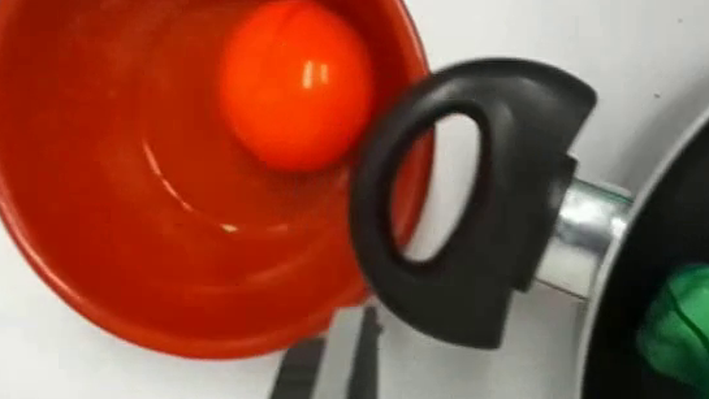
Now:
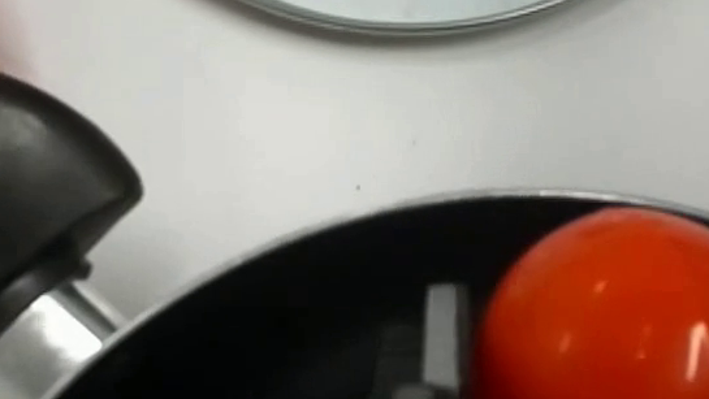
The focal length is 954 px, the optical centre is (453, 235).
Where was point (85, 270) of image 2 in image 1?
[574, 164]
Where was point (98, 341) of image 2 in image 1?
[621, 207]
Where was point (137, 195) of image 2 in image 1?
[594, 103]
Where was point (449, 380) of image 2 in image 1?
on the gripper
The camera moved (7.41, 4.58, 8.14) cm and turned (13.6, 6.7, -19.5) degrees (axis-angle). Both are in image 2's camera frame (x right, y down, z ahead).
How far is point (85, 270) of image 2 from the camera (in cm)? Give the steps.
In image 1: (574, 164)
Lens distortion: small
Without the rotation = (574, 164) rotated by (-13.6, -6.7, 19.5) degrees = (443, 414)
Disparity in x = 443 - 85 = 358 px
Pixels from centre = 443 - 453 = -10 px
Depth = (focal length * move right - pixels from centre * move ahead) / disparity = (954 * 7.41 - (-10) * 8.14) / 358 = (7069.14 - (-81.4)) / 358 = 7150.54 / 358 = 20.0 cm
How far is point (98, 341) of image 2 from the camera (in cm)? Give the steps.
In image 1: (621, 207)
Lens distortion: small
Without the rotation = (621, 207) rotated by (-13.6, -6.7, 19.5) degrees = (473, 471)
Disparity in x = 473 - 98 = 375 px
Pixels from centre = 473 - 453 = 20 px
Depth = (focal length * move right - pixels from centre * move ahead) / disparity = (954 * 7.41 - 20 * 8.14) / 375 = (7069.14 - 162.8) / 375 = 6906.34 / 375 = 18.4 cm
